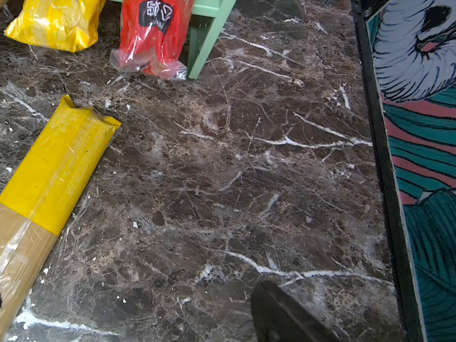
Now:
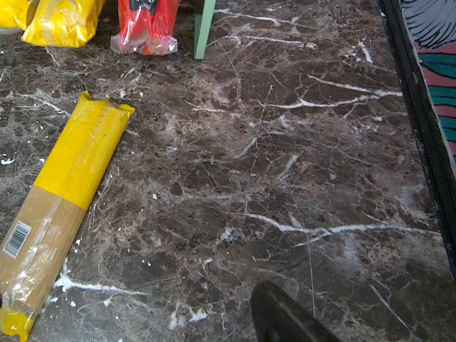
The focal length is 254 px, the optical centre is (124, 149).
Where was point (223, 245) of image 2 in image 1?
[202, 284]
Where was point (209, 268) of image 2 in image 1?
[187, 308]
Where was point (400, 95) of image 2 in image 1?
[371, 145]
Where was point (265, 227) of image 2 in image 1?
[243, 267]
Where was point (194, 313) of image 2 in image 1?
out of view
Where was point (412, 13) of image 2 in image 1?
[382, 64]
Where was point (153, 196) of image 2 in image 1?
[134, 225]
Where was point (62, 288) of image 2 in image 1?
[23, 325]
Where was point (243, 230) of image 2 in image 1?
[223, 268]
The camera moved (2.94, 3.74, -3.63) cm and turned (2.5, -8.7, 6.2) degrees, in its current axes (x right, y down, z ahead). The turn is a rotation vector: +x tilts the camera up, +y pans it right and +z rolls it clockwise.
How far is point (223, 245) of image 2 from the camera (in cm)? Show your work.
Same point in image 1: (202, 284)
Lens distortion: small, but non-square pixels can throw off triangulation
Depth by eye ≈ 30.7 cm
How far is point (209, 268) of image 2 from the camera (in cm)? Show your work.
Same point in image 1: (187, 308)
Lens distortion: small, but non-square pixels can throw off triangulation
Depth by eye ≈ 29.9 cm
